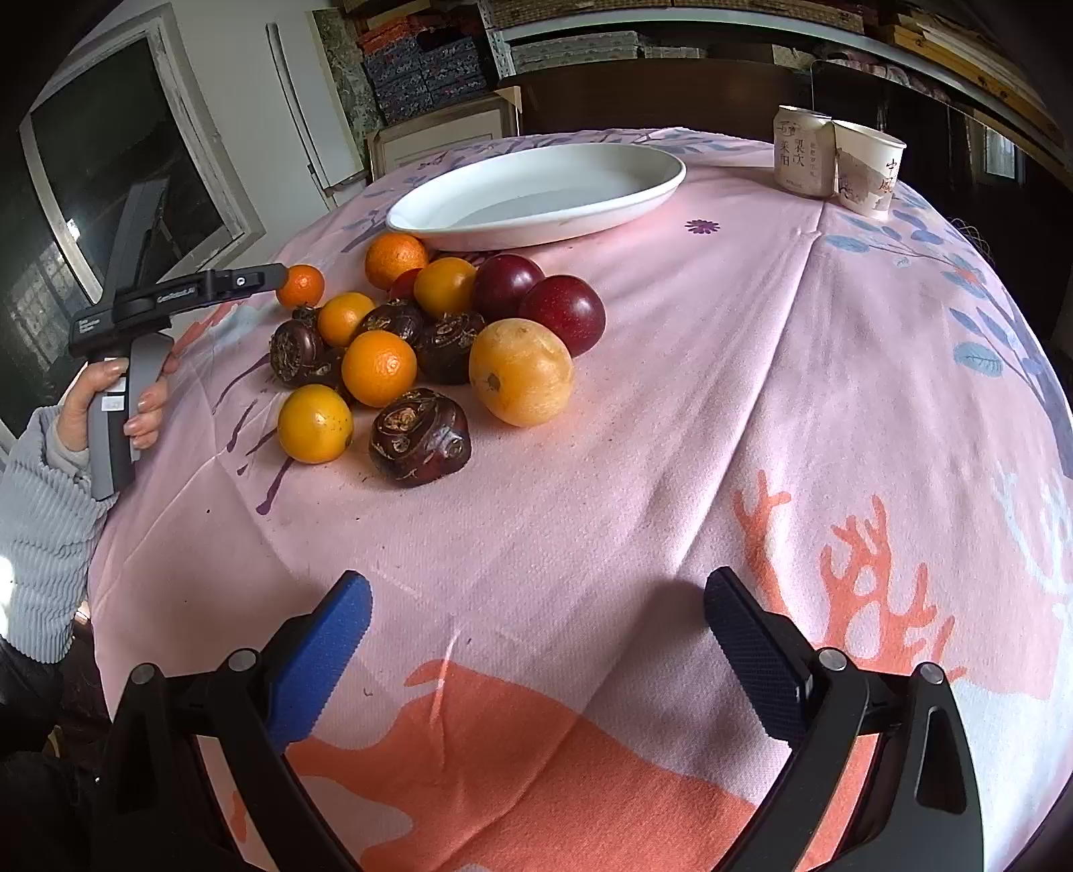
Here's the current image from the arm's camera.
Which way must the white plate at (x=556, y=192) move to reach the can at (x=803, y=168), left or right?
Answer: right
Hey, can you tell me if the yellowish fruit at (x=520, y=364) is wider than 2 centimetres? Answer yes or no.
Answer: Yes.
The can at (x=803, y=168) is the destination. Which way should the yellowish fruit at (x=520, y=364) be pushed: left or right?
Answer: right
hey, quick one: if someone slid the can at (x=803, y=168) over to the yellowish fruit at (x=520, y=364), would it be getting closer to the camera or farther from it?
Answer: closer
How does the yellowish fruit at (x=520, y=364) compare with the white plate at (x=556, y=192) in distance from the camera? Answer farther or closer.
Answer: closer
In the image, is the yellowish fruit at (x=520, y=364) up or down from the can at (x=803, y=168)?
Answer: down
